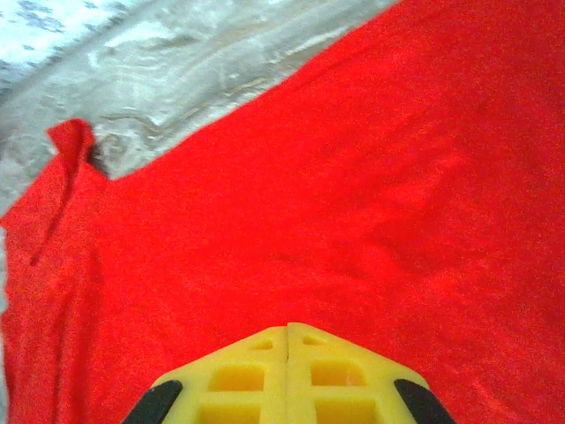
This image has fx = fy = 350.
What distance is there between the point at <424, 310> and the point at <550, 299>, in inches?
2.4
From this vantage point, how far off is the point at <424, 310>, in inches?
7.9
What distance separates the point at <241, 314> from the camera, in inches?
9.9
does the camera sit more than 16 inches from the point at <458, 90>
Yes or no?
no
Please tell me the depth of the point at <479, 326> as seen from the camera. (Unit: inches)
7.4
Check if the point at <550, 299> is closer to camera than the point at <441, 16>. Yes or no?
yes
